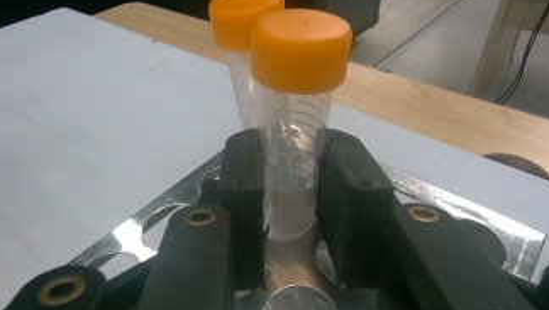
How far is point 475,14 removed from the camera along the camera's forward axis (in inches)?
87.58

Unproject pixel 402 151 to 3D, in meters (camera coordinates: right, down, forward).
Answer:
(0.085, -0.002, 0.247)

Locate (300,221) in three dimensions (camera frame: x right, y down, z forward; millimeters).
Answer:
(7, 17, 96)

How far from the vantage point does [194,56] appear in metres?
0.36

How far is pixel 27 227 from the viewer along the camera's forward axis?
20.8 cm

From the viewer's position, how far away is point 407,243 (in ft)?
0.21

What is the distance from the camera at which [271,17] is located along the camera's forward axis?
73 millimetres

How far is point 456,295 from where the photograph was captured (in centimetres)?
5.2

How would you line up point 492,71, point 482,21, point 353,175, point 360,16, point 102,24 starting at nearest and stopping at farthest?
point 353,175 → point 102,24 → point 492,71 → point 360,16 → point 482,21

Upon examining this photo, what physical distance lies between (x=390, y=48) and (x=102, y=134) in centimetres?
186.9

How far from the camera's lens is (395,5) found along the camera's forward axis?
2.36 m

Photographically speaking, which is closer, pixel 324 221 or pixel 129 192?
pixel 324 221

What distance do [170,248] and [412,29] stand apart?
2.29m

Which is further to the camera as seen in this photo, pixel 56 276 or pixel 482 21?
pixel 482 21

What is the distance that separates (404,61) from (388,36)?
0.29m

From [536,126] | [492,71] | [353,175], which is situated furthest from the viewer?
[492,71]

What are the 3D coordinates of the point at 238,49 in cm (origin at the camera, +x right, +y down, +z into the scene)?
(-1.0, -2.9, 10.2)

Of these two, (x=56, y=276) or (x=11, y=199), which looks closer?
(x=56, y=276)

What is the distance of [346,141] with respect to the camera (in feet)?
0.31

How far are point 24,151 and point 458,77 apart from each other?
5.843ft

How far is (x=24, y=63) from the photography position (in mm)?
371

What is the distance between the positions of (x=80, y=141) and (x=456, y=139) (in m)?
0.28

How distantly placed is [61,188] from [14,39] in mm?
291
